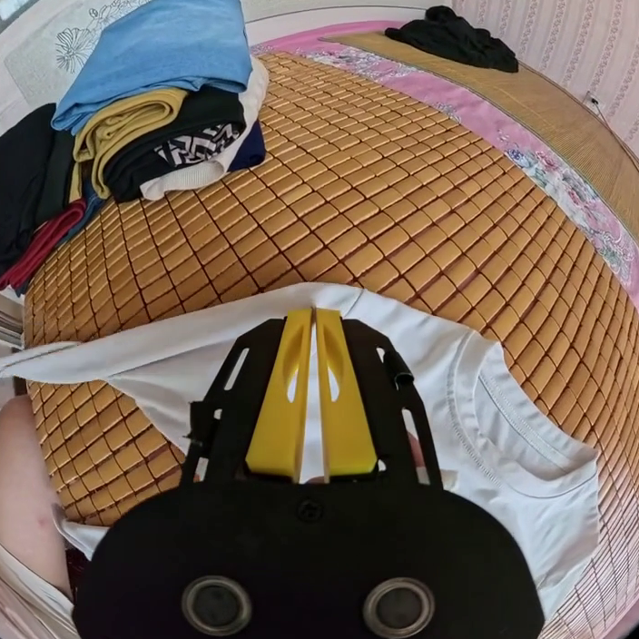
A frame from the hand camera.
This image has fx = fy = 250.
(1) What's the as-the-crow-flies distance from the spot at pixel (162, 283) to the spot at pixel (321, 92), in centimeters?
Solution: Roughly 38.2 cm.
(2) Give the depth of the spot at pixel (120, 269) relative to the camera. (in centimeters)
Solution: Roughly 22.3 cm.
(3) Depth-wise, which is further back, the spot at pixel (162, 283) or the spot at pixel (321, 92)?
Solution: The spot at pixel (321, 92).
